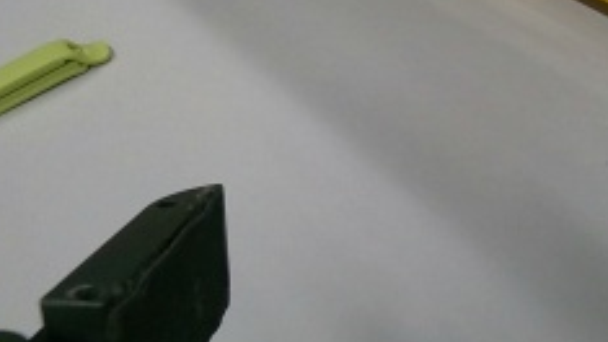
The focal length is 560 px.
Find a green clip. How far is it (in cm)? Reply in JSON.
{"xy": [58, 60], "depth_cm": 22.8}
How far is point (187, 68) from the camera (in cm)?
23.7
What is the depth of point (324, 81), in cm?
22.6
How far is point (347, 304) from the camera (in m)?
0.171
